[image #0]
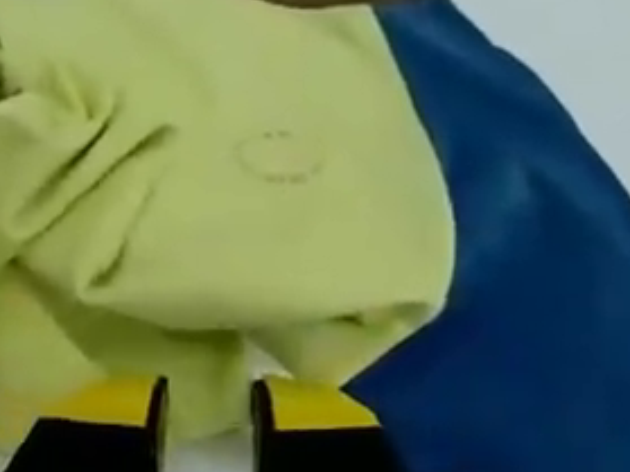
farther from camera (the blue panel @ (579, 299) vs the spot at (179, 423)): the blue panel @ (579, 299)
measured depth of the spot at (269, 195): 6in
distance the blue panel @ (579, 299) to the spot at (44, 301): 7in
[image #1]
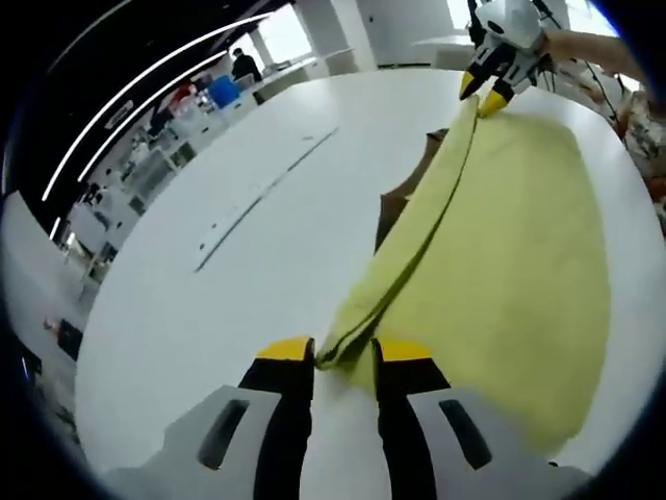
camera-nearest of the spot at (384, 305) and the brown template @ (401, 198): the spot at (384, 305)
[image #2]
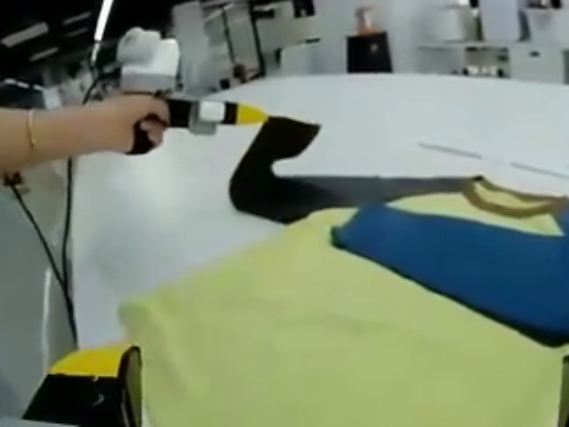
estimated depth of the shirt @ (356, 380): 9in
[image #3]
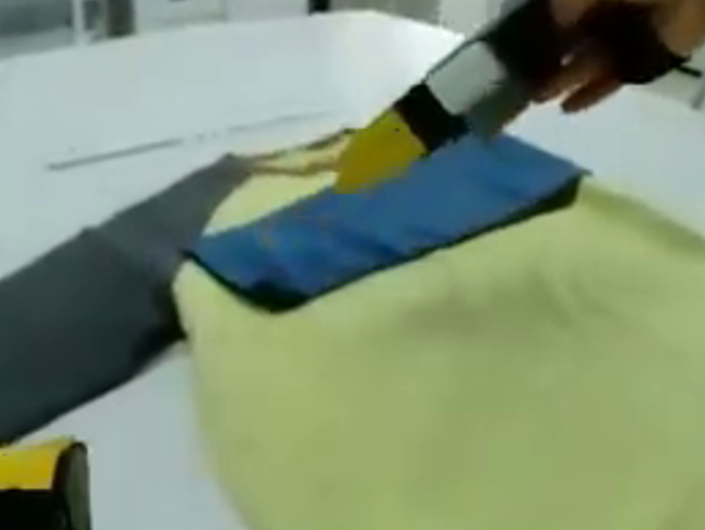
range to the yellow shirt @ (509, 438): 9in
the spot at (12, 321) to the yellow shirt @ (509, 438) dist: 10in
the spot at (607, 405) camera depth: 10in
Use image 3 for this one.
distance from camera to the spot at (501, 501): 8in
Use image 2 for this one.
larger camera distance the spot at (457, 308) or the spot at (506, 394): the spot at (457, 308)
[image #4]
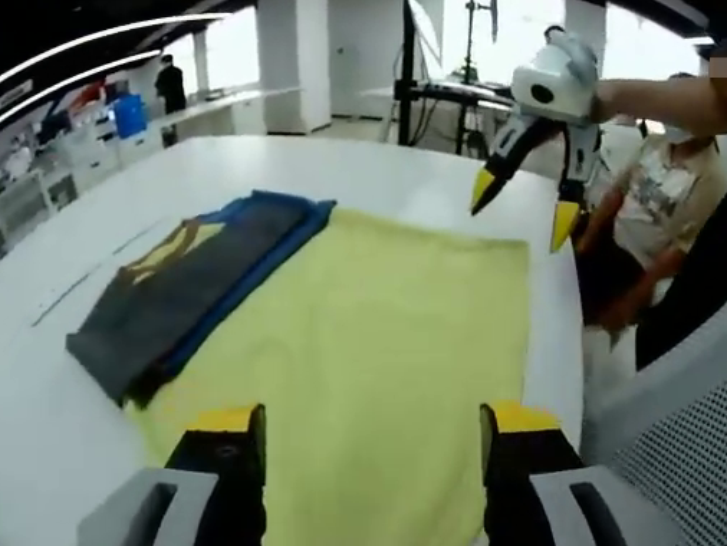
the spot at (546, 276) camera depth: 11in
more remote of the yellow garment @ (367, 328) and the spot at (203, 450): the yellow garment @ (367, 328)
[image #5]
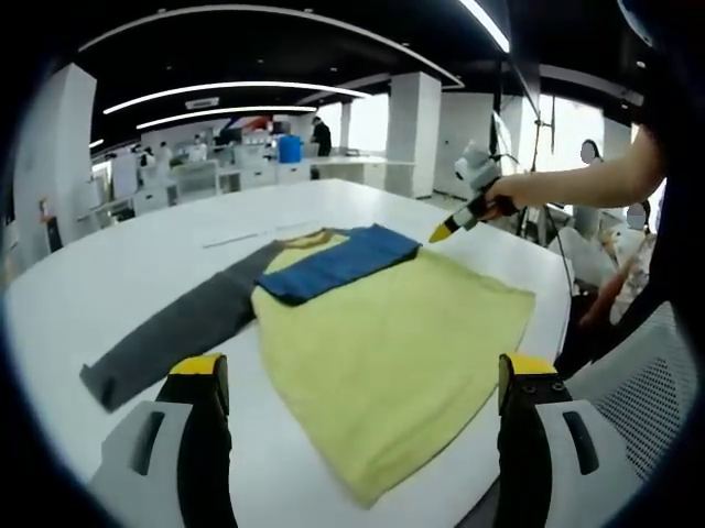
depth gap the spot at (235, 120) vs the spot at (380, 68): 57in
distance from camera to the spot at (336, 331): 10in
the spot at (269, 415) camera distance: 6in
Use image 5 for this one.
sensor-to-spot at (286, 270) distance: 14in
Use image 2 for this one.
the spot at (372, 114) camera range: 33in
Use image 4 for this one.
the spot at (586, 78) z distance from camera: 7in
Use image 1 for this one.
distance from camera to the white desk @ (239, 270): 8in
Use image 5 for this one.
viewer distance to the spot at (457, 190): 191in
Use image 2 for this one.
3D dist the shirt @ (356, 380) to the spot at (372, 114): 28in
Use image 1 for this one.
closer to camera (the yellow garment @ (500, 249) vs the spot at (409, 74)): the yellow garment @ (500, 249)
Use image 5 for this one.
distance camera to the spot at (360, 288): 13in
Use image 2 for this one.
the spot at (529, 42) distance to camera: 70in
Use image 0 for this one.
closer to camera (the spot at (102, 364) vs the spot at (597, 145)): the spot at (102, 364)
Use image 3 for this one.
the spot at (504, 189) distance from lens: 16in
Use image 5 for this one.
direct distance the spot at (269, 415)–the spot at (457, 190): 215in
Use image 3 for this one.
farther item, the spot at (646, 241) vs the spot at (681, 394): the spot at (646, 241)
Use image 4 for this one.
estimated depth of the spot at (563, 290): 10in
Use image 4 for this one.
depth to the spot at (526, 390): 7in
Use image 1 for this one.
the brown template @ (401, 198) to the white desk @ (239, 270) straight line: 7in
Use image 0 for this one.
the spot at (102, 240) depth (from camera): 5in
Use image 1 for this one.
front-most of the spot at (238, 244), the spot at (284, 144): the spot at (238, 244)
